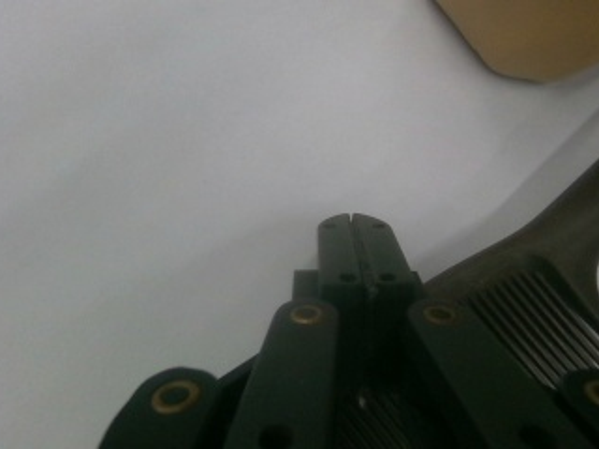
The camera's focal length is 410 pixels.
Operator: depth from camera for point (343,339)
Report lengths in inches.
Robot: 3.0 in, roughly.
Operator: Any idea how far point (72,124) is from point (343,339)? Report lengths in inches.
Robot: That's roughly 3.9 in.
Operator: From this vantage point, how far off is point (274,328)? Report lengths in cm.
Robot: I'd say 6.8 cm.
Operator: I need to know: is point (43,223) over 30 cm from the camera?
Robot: No
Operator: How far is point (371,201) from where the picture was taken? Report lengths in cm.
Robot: About 11.8 cm.
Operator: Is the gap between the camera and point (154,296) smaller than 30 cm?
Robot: Yes
